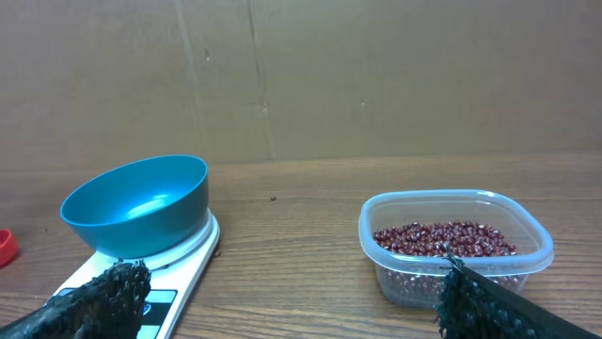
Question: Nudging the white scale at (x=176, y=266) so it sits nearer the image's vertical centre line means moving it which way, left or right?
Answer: Right.

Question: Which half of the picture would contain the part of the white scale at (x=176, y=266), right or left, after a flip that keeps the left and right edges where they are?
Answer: Left.

